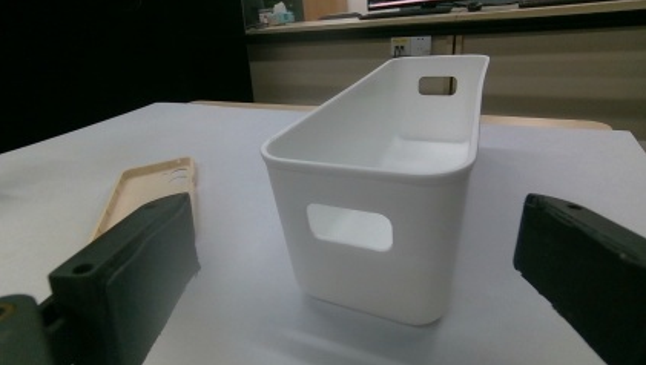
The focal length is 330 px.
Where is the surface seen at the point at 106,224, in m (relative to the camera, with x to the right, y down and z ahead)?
(-0.196, 0.038, 0.299)

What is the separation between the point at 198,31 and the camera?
4.793ft

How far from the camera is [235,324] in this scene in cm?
19.1

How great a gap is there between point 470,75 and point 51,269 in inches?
16.00

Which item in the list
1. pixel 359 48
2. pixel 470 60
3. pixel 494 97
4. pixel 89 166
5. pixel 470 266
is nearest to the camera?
pixel 470 266

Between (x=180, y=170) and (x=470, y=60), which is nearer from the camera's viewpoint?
(x=470, y=60)

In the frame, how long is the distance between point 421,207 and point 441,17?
48.82 inches

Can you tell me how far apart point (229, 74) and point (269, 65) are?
36.2cm

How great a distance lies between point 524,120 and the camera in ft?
1.559

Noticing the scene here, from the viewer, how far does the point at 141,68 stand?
152.1 centimetres

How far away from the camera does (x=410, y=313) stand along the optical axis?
17.1 centimetres

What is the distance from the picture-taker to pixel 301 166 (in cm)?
14.5

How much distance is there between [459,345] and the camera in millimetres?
168

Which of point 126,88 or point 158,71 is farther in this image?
point 158,71

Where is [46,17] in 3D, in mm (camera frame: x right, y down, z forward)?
(-994, -593, 1189)

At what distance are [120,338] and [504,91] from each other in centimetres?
159.0

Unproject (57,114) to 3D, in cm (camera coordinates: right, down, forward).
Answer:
(-101.0, -26.0, 125.3)

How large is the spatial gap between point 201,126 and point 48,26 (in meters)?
1.138

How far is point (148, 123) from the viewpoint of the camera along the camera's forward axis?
22.96 inches

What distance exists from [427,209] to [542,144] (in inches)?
12.18

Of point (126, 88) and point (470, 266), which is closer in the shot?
point (470, 266)

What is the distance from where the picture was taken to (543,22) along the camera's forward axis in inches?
36.96

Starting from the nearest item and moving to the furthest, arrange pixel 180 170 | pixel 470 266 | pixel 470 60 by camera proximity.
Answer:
pixel 470 266, pixel 470 60, pixel 180 170
